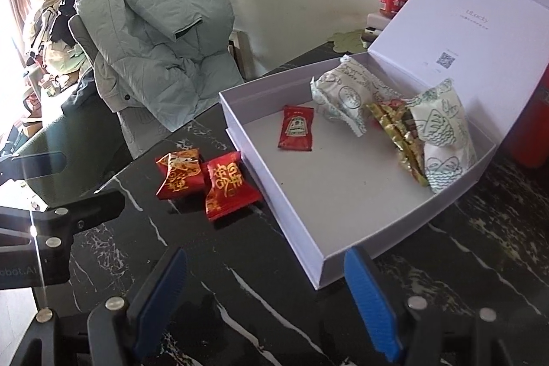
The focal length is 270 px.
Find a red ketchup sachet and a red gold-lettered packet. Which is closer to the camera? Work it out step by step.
Red ketchup sachet: pixel (295, 137), depth ~ 29.7 cm
Red gold-lettered packet: pixel (230, 194), depth ~ 24.8 cm
Compare the depths: 24.8 < 29.7
Closer: red gold-lettered packet
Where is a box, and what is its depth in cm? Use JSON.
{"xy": [453, 26], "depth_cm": 23.3}
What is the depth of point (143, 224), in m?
0.257
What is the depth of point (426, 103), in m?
0.193
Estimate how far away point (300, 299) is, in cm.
19.4
